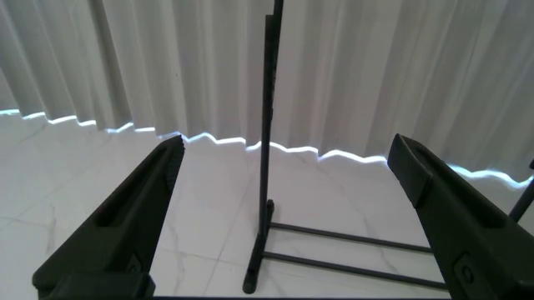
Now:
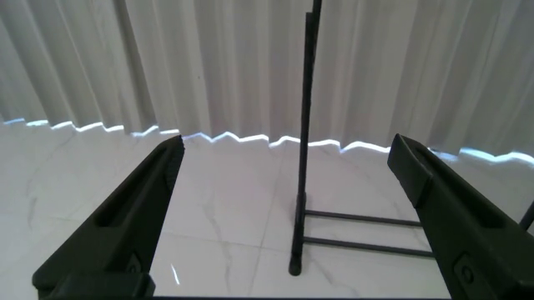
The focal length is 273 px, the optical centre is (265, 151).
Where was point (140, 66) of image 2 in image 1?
[115, 60]
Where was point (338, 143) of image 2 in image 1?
[316, 151]
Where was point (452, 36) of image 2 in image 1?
[436, 48]
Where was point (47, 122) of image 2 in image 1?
[18, 111]
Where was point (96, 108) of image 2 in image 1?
[69, 101]
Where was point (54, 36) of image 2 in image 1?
[25, 22]
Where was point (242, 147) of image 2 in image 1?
[218, 149]
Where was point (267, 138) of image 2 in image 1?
[244, 141]
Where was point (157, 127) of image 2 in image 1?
[132, 124]
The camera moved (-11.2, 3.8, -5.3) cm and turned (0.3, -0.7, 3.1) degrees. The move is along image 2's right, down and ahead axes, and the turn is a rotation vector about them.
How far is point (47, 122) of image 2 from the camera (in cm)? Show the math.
In image 1: (18, 111)
Lens distortion: small
Without the rotation = (18, 111) rotated by (-0.3, 0.7, -3.1) degrees = (22, 126)
Shift in x = 22 − 47 = -25 px
Pixels from centre = 22 − 265 = -243 px
Depth = (focal length × move right − pixels from centre × move ahead) ÷ shift = (273 × (-11.2) − (-243) × (-5.3)) ÷ (-25) = (-3057.6 − 1287.9) ÷ (-25) = -4345.5 ÷ (-25) = 173.8 cm
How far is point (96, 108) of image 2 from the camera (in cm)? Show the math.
In image 1: (69, 101)
Lens distortion: small
Without the rotation = (69, 101) rotated by (-0.3, 0.7, -3.1) degrees = (72, 113)
Shift in x = 72 − 96 = -24 px
Pixels from centre = 72 − 265 = -193 px
Depth = (focal length × move right − pixels from centre × move ahead) ÷ shift = (273 × (-11.2) − (-193) × (-5.3)) ÷ (-24) = (-3057.6 − 1022.9) ÷ (-24) = -4080.5 ÷ (-24) = 170.0 cm
